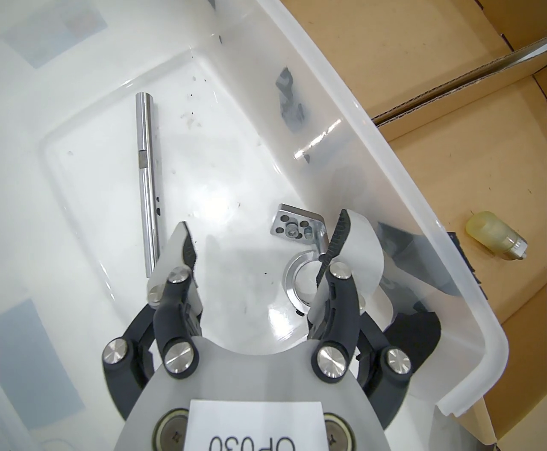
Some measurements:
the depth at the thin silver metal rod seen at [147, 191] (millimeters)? 172 mm
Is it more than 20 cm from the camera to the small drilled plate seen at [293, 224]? Nope
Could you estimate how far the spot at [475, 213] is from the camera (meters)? 0.173 m
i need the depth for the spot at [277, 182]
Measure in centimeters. 17.2 cm
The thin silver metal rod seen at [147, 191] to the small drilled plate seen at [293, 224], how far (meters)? 0.122 m
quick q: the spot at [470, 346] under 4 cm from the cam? Nope
